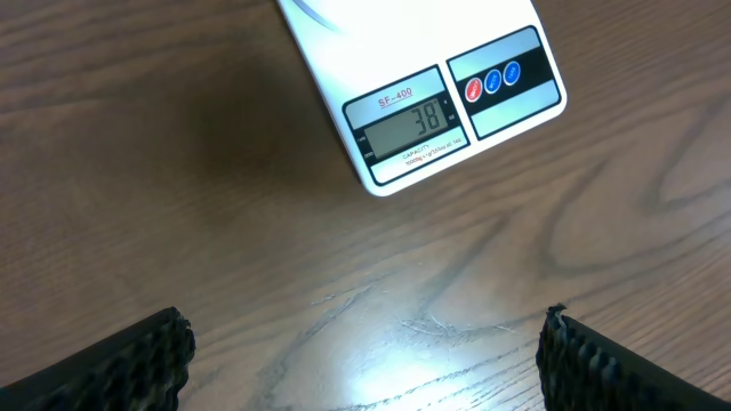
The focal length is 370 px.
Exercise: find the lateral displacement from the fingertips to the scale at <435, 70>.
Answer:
For the scale at <435, 70>: 4.3 cm to the right.
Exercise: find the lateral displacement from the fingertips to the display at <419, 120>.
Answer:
For the display at <419, 120>: 3.2 cm to the right.
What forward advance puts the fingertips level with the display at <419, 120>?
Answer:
Something like 16.1 cm.
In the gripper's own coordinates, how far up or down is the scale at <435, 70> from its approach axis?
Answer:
In the gripper frame, the vertical correction needed to align with the scale at <435, 70> is 4.6 cm up.
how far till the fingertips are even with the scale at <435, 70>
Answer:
17.6 cm or so.
